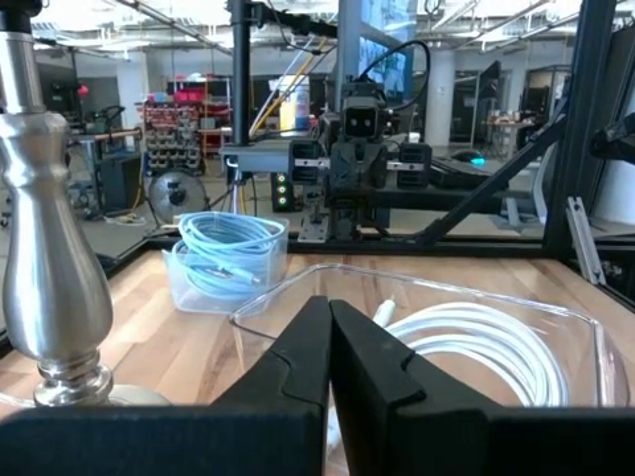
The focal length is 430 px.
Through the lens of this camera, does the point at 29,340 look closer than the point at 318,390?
No

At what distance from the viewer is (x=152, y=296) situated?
1.570 ft

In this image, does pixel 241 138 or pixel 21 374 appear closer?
pixel 21 374

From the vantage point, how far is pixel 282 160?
3.500 ft

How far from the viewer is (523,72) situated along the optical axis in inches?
158.23

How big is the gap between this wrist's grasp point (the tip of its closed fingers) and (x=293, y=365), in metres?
0.041

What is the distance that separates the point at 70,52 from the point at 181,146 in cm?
175.4

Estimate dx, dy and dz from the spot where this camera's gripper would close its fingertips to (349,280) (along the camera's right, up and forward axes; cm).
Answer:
(3.5, -3.1, 41.0)

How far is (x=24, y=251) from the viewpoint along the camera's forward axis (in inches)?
8.86

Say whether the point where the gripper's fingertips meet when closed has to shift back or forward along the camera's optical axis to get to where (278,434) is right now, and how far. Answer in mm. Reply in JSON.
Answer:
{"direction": "back", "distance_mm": 75}

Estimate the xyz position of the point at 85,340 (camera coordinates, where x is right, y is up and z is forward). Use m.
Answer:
(-0.143, -0.063, 0.253)

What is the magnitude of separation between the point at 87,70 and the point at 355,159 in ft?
14.517

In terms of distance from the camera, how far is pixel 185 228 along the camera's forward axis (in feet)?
1.683

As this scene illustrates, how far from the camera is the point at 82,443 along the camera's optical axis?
3.5 cm

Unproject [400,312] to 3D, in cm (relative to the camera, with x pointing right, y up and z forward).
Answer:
(8.6, -7.9, 45.6)

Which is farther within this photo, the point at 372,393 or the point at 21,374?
the point at 21,374

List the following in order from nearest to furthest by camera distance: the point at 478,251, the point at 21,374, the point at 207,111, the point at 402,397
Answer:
the point at 402,397 < the point at 21,374 < the point at 478,251 < the point at 207,111

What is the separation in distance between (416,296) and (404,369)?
42.9 cm

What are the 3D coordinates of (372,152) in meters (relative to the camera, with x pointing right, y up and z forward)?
(0.084, 0.133, 0.679)

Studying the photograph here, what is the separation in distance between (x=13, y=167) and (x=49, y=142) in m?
0.022

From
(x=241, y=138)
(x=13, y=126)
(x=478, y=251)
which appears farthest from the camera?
(x=241, y=138)

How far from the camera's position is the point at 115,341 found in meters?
0.396

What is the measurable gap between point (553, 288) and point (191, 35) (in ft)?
14.245

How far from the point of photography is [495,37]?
4.047m

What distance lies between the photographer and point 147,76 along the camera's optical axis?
422.3 cm

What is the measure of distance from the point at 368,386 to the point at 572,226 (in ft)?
2.533

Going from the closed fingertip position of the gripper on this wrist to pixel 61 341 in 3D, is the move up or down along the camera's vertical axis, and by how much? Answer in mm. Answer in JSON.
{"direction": "down", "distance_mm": 42}
